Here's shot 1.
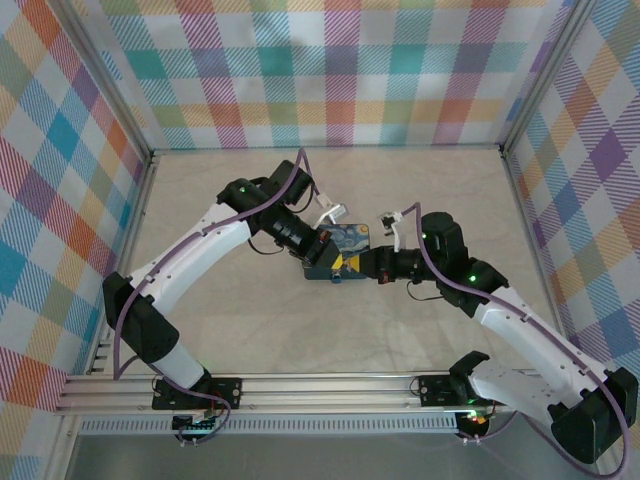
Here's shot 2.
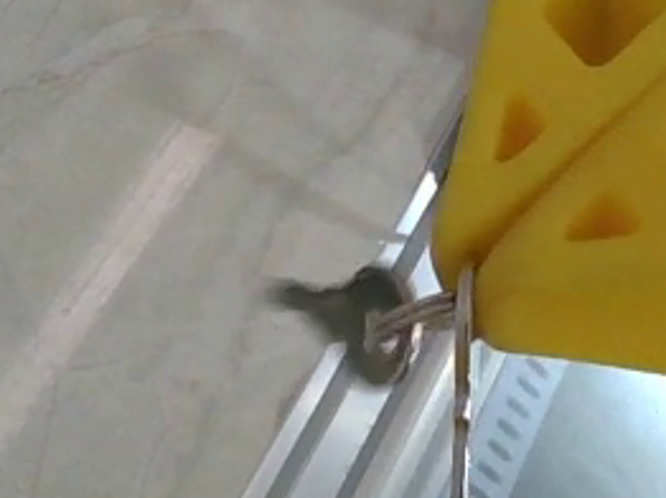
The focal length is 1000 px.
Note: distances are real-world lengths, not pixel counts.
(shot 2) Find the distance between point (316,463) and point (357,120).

0.135 m

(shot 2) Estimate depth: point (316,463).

0.395 m

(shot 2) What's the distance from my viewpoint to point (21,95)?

0.322 m

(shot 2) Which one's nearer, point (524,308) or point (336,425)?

point (524,308)

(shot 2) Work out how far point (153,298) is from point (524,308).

0.272 m

